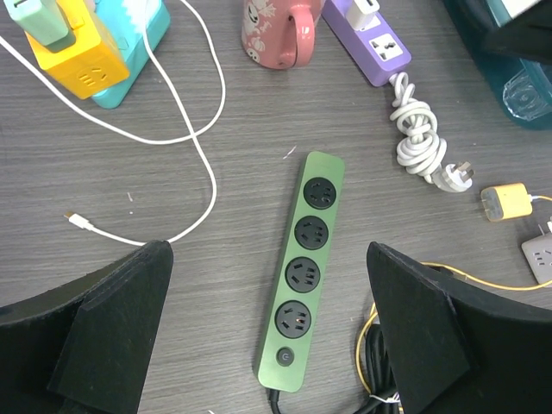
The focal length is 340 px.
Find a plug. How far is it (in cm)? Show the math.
Pixel: (360, 13)
Endpoints: (346, 15), (374, 15)
Size in pixels = 374 - 346 = 28 px
Actual size ~ 3.4 cm
Depth = focal length * actual size / size in pixels = 340 * 3.4 / 28 = 41.3 cm
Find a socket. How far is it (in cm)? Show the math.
Pixel: (282, 353)
Endpoints: (274, 389), (328, 155)
Size in pixels = sqrt((328 - 274)**2 + (389 - 155)**2) = 240 px
Actual size ~ 24.5 cm
Depth = focal length * actual size / size in pixels = 340 * 24.5 / 240 = 34.7 cm
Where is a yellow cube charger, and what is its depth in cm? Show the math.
Pixel: (506, 202)
Endpoints: (503, 185), (510, 218)
Size in pixels = sqrt((510 - 503)**2 + (218 - 185)**2) = 34 px
Actual size ~ 4.1 cm
Depth = focal length * actual size / size in pixels = 340 * 4.1 / 34 = 41.0 cm
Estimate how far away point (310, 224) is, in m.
0.356
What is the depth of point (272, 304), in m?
0.338
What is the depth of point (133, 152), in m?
0.375
